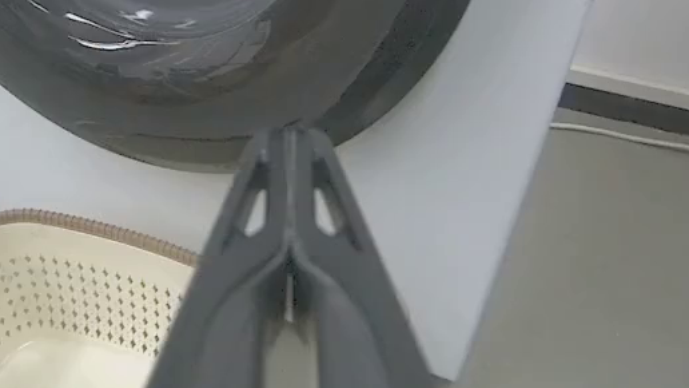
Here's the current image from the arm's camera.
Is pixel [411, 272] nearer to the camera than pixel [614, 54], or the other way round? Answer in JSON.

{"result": "pixel [411, 272]"}

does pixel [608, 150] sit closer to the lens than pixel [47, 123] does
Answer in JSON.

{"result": false}

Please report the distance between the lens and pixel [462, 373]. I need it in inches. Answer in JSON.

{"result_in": 27.3}

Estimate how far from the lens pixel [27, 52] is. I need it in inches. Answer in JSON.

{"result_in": 19.5}

